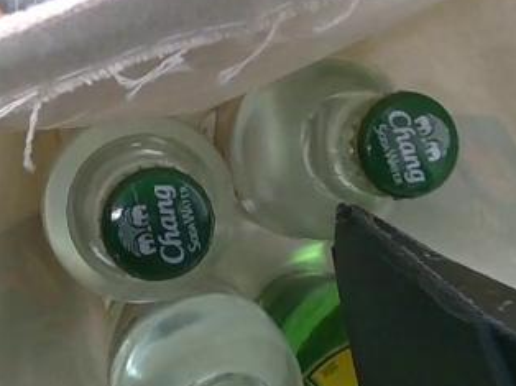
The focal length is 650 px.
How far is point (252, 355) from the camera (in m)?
0.194
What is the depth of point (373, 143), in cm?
15.8
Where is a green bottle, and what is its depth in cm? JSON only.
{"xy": [303, 303], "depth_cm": 27.0}
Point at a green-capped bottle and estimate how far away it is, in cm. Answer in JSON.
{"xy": [138, 201], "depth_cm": 14.9}
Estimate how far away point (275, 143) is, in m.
0.194
